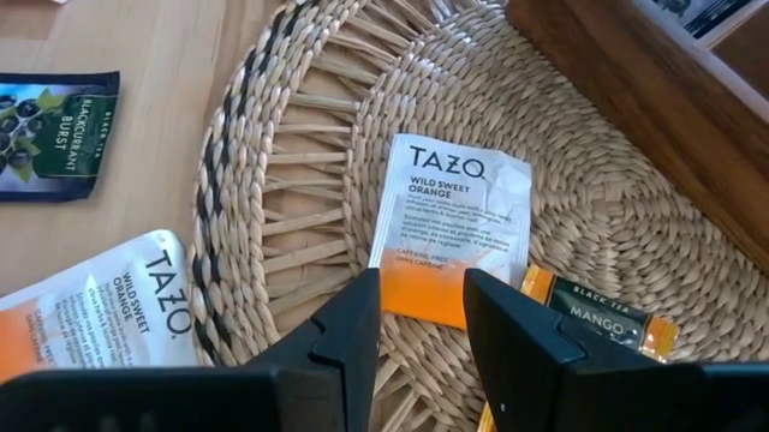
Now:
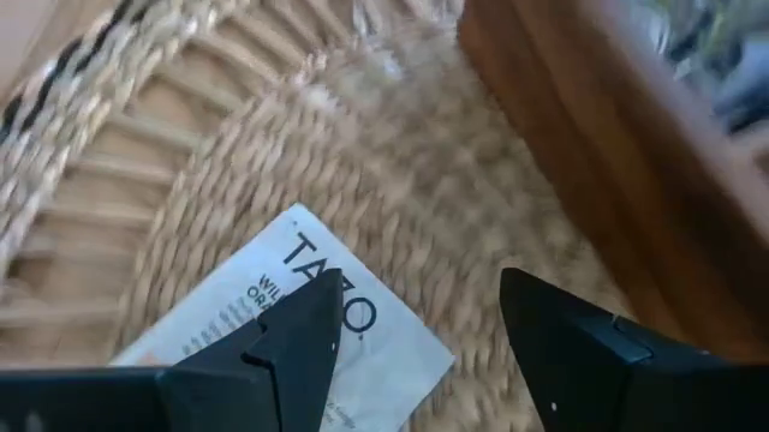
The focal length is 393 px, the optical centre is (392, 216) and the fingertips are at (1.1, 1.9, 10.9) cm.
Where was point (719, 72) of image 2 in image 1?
[679, 11]
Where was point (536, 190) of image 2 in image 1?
[579, 104]
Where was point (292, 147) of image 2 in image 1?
[421, 99]
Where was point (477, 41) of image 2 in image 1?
[525, 16]
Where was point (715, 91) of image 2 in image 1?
[680, 19]
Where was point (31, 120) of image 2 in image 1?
[242, 109]
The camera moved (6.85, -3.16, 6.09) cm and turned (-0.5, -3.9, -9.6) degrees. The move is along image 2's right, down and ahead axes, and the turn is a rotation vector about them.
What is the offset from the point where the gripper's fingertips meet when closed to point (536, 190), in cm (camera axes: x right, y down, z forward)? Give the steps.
Same point in image 1: (579, 104)
Lens distortion: small
Corrected for the turn = (579, 104) rotated by (0.5, 3.9, 9.6) degrees = (631, 132)
Disparity in x = 631 - 536 = 95 px
Pixels from centre = 631 - 392 = 239 px
Depth = (focal length · move right - pixels from centre · move ahead) / disparity = (393 · 6.85 - 239 · 6.09) / 95 = (2692.05 - 1455.51) / 95 = 1236.54 / 95 = 13.0 cm
Right of the camera = (x - centre x) · depth / focal length = (536 - 392) · 13.0 / 393 = 4.8 cm
Down from the camera = (y - centre y) · depth / focal length = (190 - 216) · 13.0 / 393 = -0.9 cm
From the fingertips = (right, down, depth) - fingertips = (4.8, -0.9, 13.0) - (1.1, 1.9, 10.9) = (3.7, -2.8, 2.1) cm
If I closed now, would that point be between the fingertips? no
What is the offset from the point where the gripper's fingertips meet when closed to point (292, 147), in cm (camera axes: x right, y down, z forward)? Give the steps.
Same point in image 1: (421, 99)
Lens distortion: small
Corrected for the turn = (421, 99) rotated by (0.5, 3.9, 9.6) degrees = (468, 103)
Disparity in x = 468 - 292 = 176 px
Pixels from centre = 468 - 392 = 76 px
Depth = (focal length · move right - pixels from centre · move ahead) / disparity = (393 · 6.85 - 76 · 6.09) / 176 = (2692.05 - 462.84) / 176 = 2229.21 / 176 = 12.7 cm
Right of the camera = (x - centre x) · depth / focal length = (292 - 392) · 12.7 / 393 = -3.2 cm
Down from the camera = (y - centre y) · depth / focal length = (147 - 216) · 12.7 / 393 = -2.2 cm
From the fingertips = (right, down, depth) - fingertips = (-3.2, -2.2, 12.7) - (1.1, 1.9, 10.9) = (-4.3, -4.1, 1.8) cm
If I closed now, would that point be between the fingertips? no
